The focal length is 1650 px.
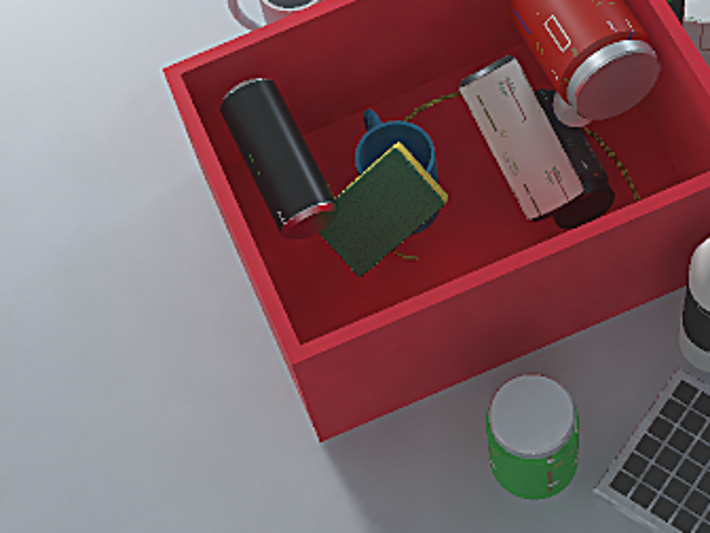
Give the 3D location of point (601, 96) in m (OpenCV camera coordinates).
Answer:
(0.202, -0.140, 1.372)

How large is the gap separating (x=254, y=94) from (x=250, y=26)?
0.690 feet

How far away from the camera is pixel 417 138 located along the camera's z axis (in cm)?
144.4

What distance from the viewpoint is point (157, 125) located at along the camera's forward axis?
1572 mm

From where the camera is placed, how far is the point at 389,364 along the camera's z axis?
4.367ft

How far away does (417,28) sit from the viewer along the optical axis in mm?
1474

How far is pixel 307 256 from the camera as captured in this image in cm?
148.8

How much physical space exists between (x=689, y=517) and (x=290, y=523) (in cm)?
32.5

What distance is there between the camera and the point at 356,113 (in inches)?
60.99

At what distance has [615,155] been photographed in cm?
149.9

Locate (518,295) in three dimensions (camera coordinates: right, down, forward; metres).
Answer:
(0.129, 0.023, 1.316)

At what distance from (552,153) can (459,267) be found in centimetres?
14.9

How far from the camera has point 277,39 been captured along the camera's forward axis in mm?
1404
